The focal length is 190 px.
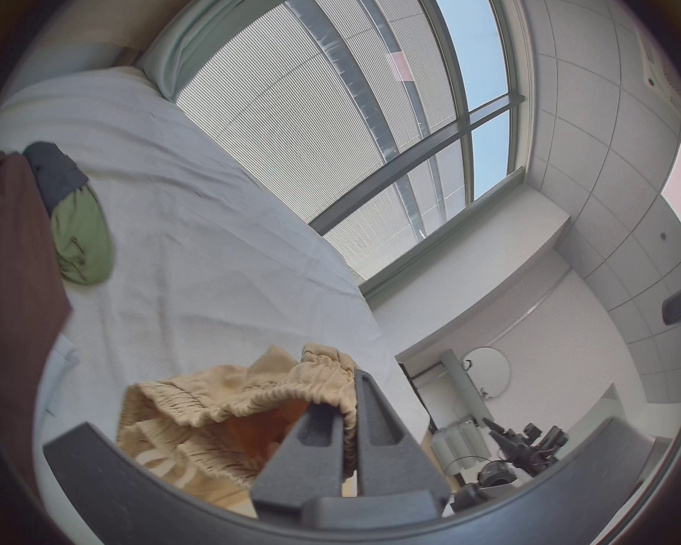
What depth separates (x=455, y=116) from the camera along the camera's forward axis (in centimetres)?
120.4

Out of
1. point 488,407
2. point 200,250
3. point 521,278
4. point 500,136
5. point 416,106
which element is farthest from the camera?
point 521,278

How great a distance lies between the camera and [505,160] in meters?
1.653

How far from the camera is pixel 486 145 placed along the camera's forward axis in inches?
56.23

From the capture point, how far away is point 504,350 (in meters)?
1.822

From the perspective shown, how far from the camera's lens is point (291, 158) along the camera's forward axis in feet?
3.586

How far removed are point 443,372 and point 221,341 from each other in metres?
2.616

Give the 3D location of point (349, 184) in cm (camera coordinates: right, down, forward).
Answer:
(7.0, -69.1, 142.1)

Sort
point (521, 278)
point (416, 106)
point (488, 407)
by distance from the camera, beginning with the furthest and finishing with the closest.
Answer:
point (521, 278), point (488, 407), point (416, 106)

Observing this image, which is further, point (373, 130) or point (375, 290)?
point (375, 290)

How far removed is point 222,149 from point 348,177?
35.01 inches

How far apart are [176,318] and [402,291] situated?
2089 mm

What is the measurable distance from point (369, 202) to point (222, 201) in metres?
1.180

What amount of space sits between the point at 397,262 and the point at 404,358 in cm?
120.6

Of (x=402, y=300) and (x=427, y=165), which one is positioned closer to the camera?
(x=427, y=165)

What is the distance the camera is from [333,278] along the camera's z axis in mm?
1074

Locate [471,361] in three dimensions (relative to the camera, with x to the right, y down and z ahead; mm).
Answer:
(1651, 1125, 1977)

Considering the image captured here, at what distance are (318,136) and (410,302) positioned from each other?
5.837ft

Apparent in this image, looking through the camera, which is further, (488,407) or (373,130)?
(488,407)

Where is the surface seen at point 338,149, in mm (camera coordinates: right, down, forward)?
(-19, -840, 1169)

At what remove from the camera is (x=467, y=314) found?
186.4cm

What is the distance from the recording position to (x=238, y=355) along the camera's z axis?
0.973 ft

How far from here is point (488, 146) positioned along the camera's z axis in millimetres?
1441
